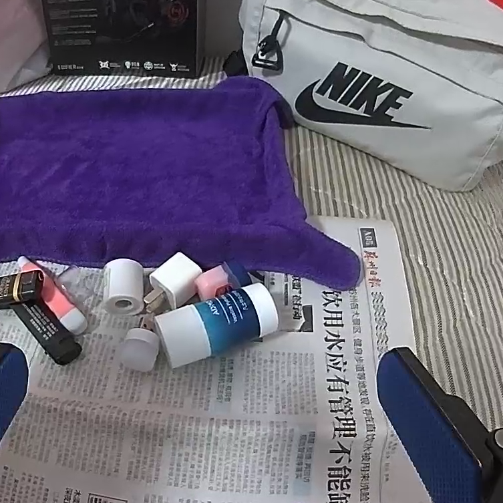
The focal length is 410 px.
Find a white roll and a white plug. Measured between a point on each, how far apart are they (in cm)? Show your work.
White roll: at (124, 287), depth ≈ 27.5 cm
White plug: at (174, 278), depth ≈ 28.3 cm
Gap in the image plane ≈ 3.4 cm
Depth gap = 28.3 - 27.5 = 0.8 cm
Straight-line distance = √(gap in the image plane² + depth gap²) = √(3.4² + 0.8²) = 3.5 cm
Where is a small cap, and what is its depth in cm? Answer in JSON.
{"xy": [142, 349], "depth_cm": 25.6}
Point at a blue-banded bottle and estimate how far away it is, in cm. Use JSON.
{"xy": [218, 318], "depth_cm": 25.1}
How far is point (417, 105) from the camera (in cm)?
34.5
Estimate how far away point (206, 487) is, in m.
0.206
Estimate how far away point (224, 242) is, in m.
0.298
